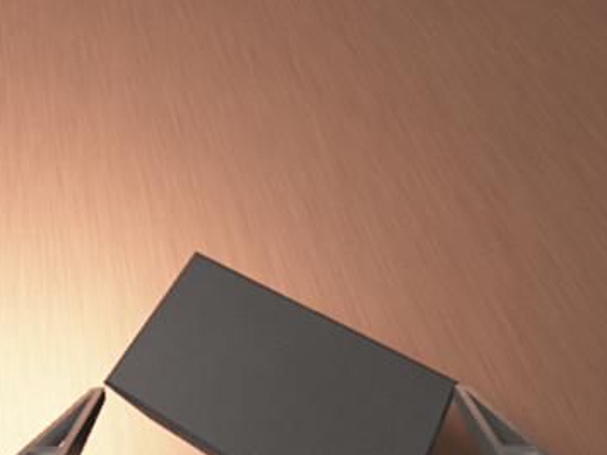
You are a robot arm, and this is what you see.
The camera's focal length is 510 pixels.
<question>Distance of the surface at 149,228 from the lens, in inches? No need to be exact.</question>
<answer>10 in</answer>
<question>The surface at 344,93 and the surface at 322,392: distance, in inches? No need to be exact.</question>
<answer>7 in</answer>
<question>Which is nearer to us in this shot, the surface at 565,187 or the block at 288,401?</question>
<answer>the block at 288,401</answer>
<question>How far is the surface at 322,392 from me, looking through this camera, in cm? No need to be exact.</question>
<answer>15 cm</answer>
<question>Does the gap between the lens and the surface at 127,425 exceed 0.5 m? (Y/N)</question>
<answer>N</answer>
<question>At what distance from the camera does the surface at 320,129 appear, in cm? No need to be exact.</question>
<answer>28 cm</answer>
